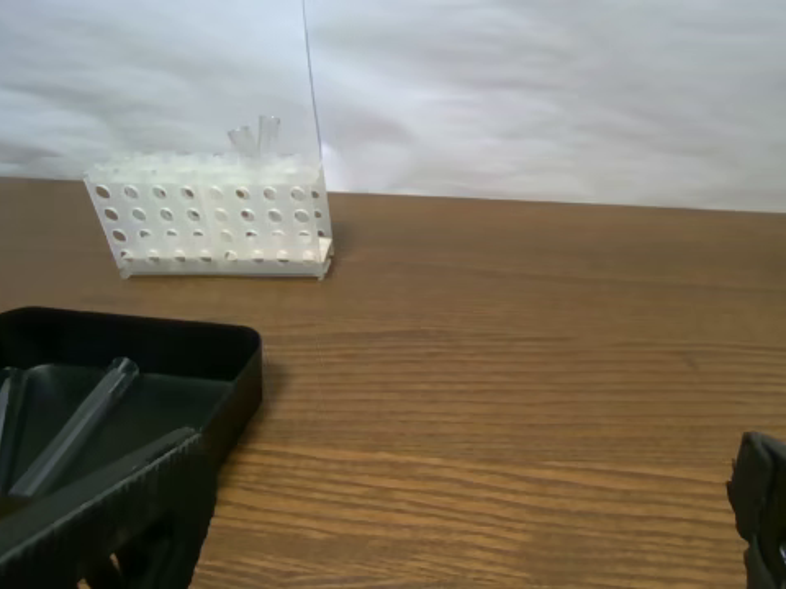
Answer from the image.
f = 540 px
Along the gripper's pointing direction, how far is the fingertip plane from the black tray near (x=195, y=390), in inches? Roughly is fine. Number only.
8

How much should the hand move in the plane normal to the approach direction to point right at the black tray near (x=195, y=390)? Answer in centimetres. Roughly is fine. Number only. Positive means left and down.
[18, 14]

